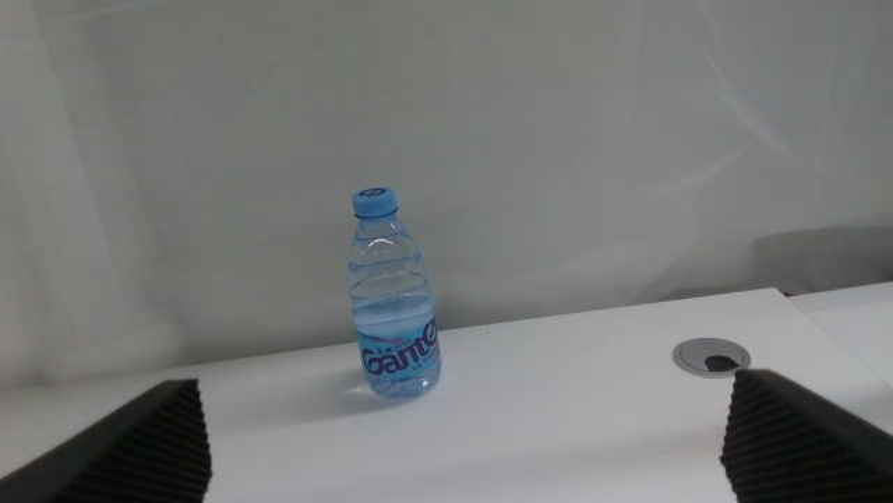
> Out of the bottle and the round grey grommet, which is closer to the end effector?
The bottle
